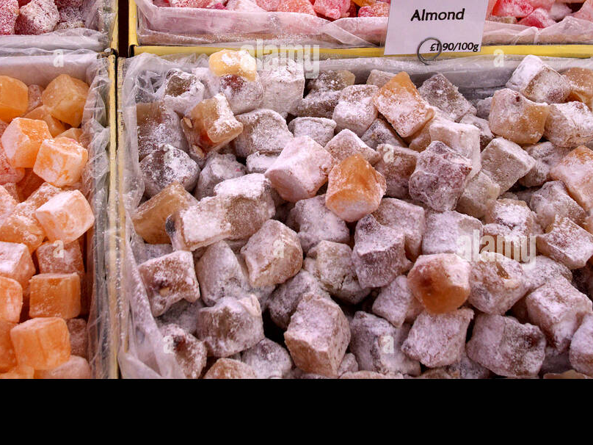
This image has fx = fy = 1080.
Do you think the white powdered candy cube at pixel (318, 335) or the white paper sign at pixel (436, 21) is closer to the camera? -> The white powdered candy cube is the nearer one.
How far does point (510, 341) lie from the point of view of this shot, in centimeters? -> That's 61.1 cm.
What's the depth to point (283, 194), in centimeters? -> I'd estimate 66.9 cm.
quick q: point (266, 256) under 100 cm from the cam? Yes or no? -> yes
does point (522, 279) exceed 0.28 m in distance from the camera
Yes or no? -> yes
